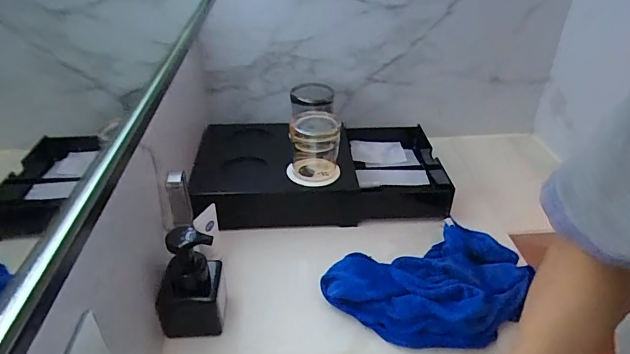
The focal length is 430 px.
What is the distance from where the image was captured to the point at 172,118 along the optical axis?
809mm

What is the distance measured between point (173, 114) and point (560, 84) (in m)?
0.770

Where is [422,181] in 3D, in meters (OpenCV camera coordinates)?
(0.193, 0.008, 0.770)

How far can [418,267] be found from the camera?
1.820 feet

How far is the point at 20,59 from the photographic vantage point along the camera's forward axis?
2.565 ft

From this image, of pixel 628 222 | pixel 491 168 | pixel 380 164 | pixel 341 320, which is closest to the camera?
pixel 628 222

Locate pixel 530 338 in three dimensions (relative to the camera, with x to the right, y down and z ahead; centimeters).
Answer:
(17.2, 12.9, 34.1)

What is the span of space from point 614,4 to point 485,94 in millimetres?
265

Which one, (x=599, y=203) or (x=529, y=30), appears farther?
(x=529, y=30)

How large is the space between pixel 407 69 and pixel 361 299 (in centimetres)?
49.2

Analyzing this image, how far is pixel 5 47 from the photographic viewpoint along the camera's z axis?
0.764m

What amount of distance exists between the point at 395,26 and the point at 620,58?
44.4 cm

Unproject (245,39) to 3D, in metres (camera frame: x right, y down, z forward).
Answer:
(-0.136, -0.269, 0.833)

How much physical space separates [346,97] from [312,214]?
289 millimetres

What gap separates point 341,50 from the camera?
0.819 metres

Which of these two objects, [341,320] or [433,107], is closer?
[341,320]

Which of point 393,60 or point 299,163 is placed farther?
point 393,60

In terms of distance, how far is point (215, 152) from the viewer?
0.736 m

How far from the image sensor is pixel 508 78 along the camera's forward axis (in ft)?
2.853

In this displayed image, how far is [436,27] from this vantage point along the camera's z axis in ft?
2.617

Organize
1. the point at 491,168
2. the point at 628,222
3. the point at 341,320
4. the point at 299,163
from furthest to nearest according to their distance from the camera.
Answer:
1. the point at 491,168
2. the point at 299,163
3. the point at 341,320
4. the point at 628,222

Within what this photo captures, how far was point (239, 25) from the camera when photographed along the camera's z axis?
31.62 inches

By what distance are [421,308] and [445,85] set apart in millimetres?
512
